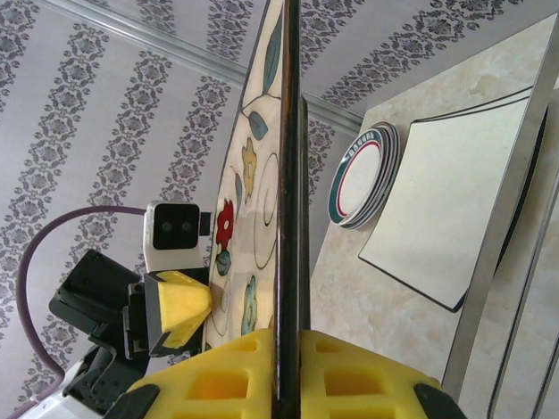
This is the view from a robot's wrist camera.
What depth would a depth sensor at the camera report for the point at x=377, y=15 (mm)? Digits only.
473

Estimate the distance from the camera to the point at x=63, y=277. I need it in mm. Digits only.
738

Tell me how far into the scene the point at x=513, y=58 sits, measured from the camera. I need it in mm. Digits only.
402

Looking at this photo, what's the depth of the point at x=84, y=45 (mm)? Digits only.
726

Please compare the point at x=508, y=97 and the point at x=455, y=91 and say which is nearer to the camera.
point at x=508, y=97

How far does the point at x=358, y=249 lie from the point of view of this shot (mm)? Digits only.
615

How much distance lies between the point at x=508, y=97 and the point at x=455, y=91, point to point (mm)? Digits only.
108

